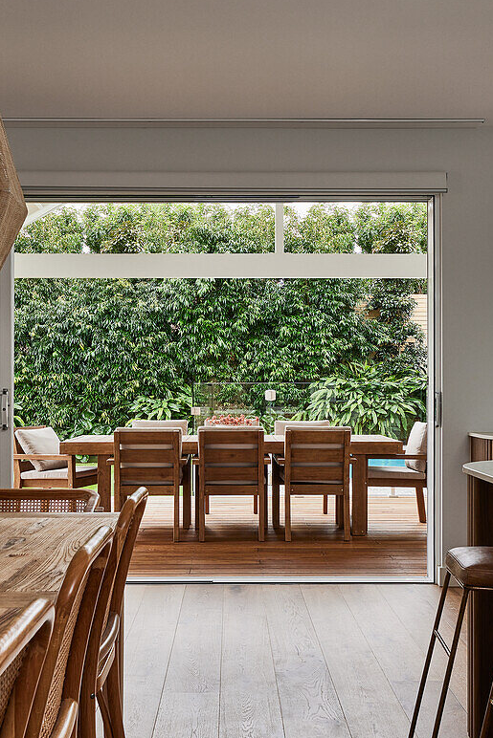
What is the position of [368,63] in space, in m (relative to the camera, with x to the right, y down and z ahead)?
(0.59, -1.48, 3.95)

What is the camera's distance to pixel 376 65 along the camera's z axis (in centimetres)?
398

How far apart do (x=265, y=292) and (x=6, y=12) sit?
596cm

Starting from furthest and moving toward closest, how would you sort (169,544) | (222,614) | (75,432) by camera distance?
(75,432), (169,544), (222,614)

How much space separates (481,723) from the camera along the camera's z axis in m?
2.60

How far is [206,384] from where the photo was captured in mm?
9128

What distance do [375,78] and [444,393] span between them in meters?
1.85

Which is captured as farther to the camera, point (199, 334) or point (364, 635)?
point (199, 334)

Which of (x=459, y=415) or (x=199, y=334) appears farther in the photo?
(x=199, y=334)

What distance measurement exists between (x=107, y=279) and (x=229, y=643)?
6.01 metres

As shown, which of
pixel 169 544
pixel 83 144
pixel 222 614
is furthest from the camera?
pixel 169 544

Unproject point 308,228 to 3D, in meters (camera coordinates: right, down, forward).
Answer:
(0.70, -1.59, 9.22)

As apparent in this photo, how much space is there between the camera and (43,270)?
7.94m

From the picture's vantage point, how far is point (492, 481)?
2.43m

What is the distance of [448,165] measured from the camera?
16.1 ft

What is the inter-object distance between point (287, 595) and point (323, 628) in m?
0.62

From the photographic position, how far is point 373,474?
6.28 m

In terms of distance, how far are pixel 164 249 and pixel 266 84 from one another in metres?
5.18

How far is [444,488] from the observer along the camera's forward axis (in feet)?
15.8

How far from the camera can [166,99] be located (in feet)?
14.4

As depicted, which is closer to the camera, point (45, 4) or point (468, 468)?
point (468, 468)

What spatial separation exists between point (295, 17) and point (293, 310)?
5.78 m

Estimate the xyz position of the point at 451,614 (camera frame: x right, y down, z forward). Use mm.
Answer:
(1027, 1234, 4097)
